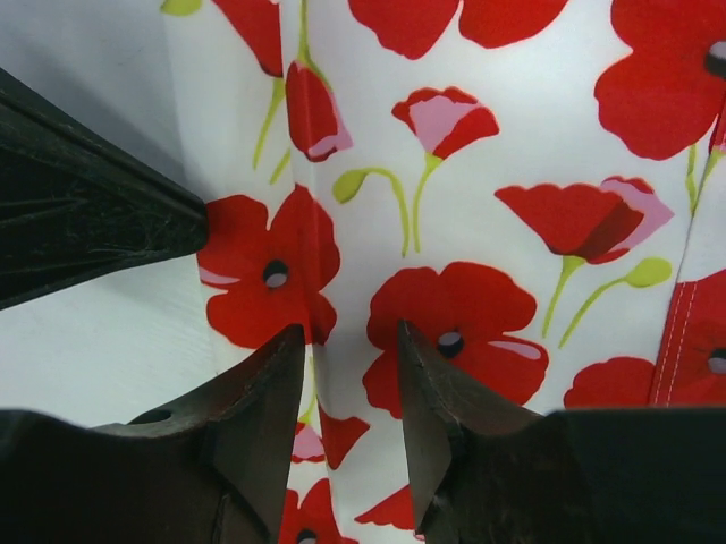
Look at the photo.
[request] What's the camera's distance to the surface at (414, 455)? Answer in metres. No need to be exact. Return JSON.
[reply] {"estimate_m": 0.10}
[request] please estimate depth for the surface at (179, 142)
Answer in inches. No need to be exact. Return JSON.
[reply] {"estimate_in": 6}
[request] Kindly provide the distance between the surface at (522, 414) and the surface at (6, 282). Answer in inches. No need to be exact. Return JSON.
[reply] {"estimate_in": 5}
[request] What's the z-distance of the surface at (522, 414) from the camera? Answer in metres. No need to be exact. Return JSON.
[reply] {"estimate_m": 0.07}
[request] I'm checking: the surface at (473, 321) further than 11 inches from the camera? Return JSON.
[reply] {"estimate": false}
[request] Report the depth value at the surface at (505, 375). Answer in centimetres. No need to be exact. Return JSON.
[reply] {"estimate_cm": 16}
